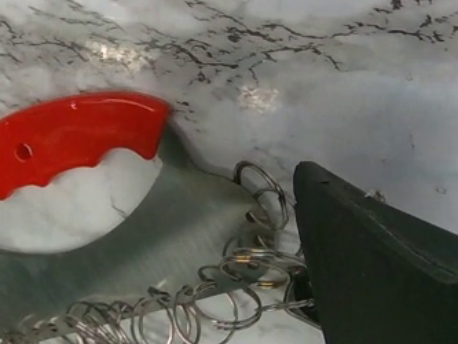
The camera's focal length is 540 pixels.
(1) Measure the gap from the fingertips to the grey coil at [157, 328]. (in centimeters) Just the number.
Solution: 8.7
